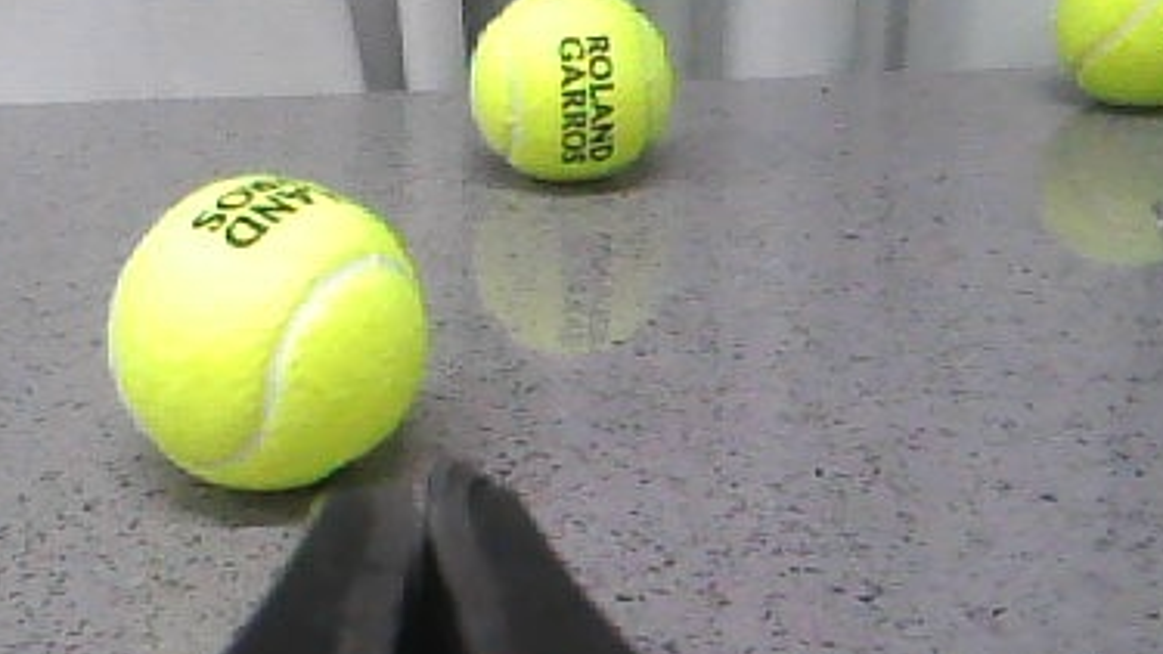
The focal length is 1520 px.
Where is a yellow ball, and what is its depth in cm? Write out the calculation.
Location: (271, 333)
Endpoints: (106, 333), (429, 333)
Span in pixels = 429 - 106 = 323 px
Actual span ~ 6.8 cm
Depth = focal length * actual span / span in pixels = 1520 * 6.8 / 323 = 32.0 cm
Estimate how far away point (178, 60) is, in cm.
66.1
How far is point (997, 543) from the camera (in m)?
0.30
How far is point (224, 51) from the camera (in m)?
0.66
